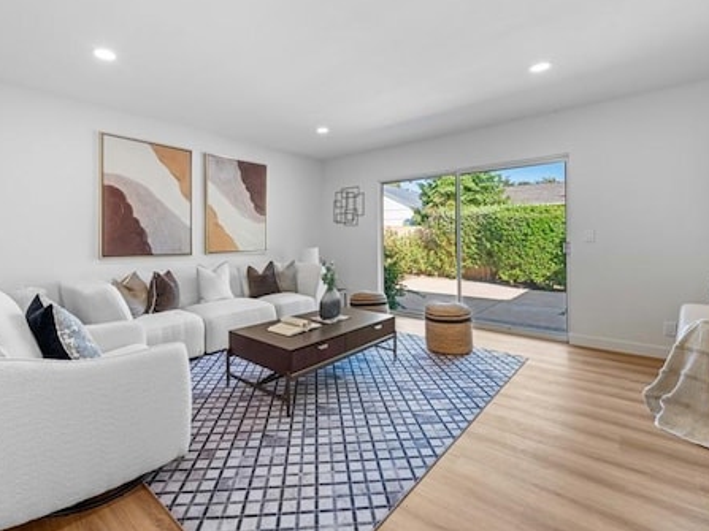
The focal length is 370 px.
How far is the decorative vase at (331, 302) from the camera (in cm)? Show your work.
Opposite edges: (330, 288), (330, 320)
Real size ≈ 25.4 cm
Size in the image = 320 − 288 = 32 px
Depth = focal length × real size ÷ size in the image = 370 × 25.4 ÷ 32 = 293.7 cm
